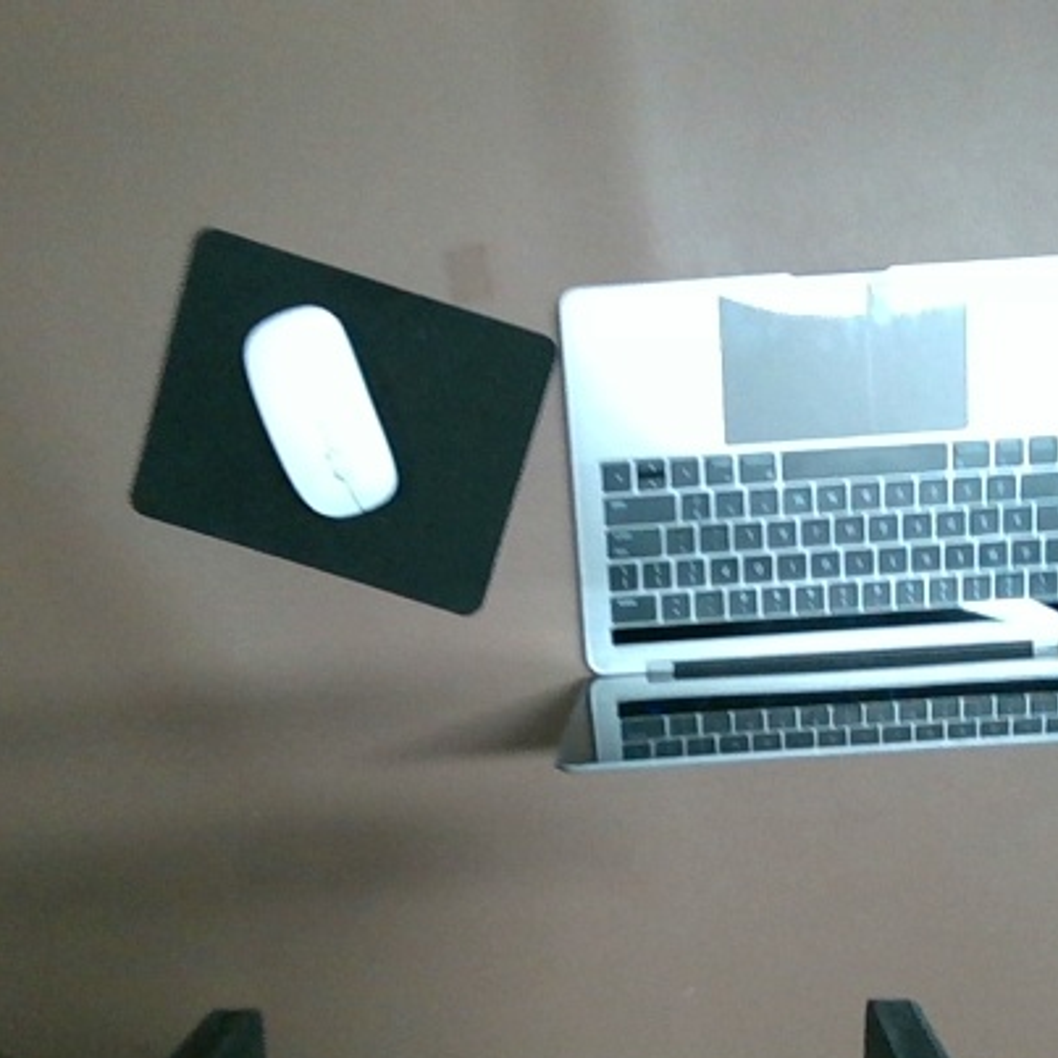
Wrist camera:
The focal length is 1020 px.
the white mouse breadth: 0.056 m.
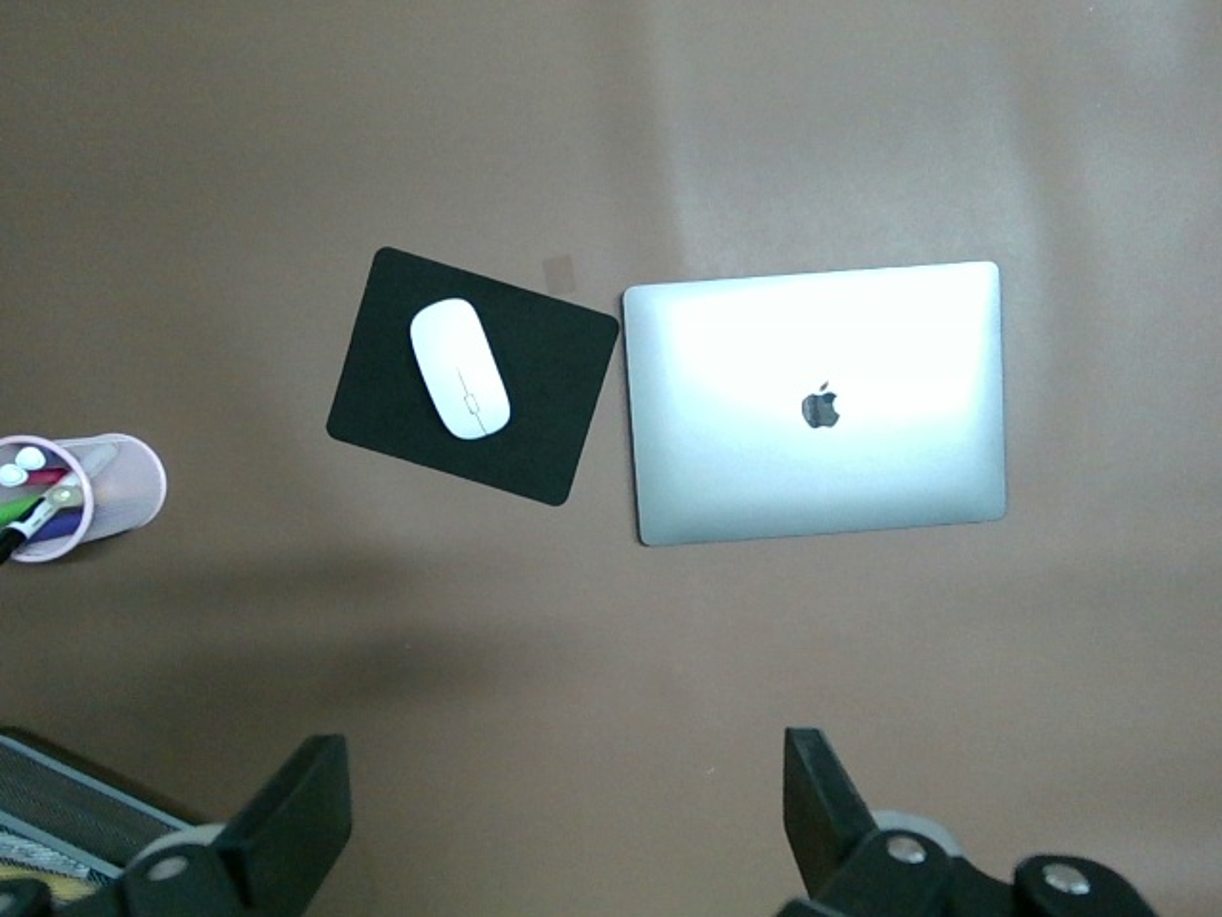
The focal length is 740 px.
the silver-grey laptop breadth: 0.211 m.
